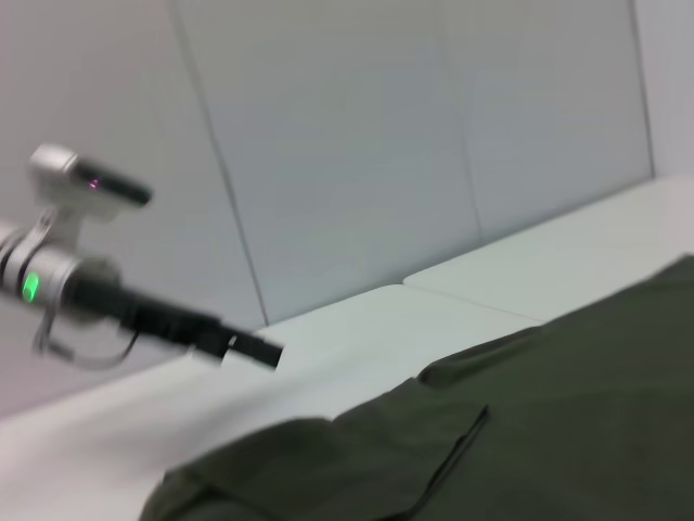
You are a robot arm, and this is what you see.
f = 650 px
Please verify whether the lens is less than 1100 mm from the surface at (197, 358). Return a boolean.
True

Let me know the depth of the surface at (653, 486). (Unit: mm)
The surface at (653, 486) sits about 408 mm away.

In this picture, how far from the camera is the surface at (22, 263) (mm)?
Depth: 541 mm.

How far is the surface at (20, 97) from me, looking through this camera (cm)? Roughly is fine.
76 cm.

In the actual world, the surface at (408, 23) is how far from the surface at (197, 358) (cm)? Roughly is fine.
About 57 cm, straight-line.

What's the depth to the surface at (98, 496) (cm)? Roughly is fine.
That's 56 cm.

